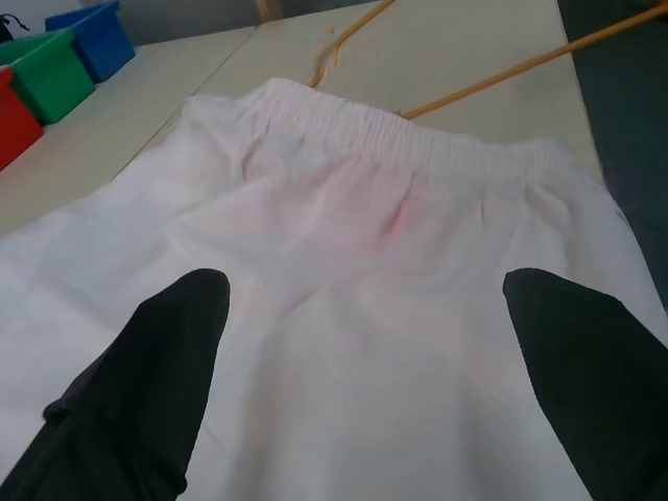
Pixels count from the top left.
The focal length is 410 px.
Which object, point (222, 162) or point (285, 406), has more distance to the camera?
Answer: point (222, 162)
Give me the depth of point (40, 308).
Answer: 9.7in
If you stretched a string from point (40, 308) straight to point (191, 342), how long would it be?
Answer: 8.9in
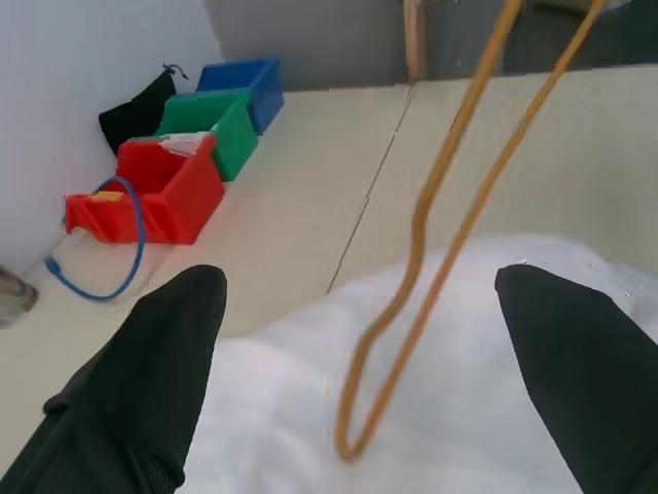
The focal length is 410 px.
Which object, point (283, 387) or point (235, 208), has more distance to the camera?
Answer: point (235, 208)
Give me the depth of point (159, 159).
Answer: 20.9in
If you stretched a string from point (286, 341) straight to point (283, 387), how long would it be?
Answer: 1.4in
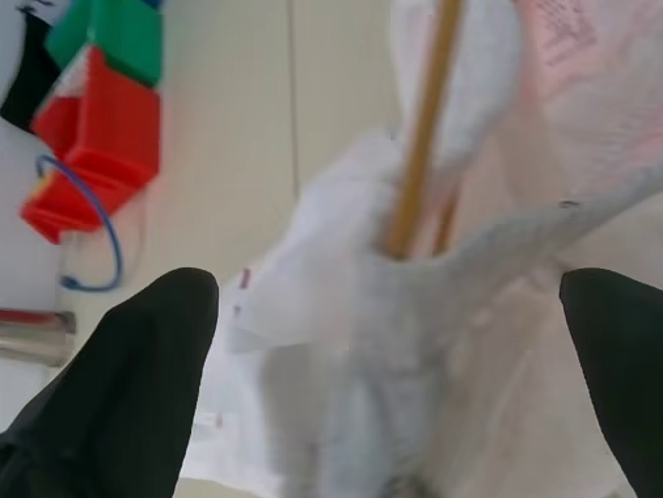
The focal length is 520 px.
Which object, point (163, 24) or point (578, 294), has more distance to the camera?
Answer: point (163, 24)
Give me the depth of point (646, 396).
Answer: 2.9in
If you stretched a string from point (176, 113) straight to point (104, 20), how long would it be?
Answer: 4.9in
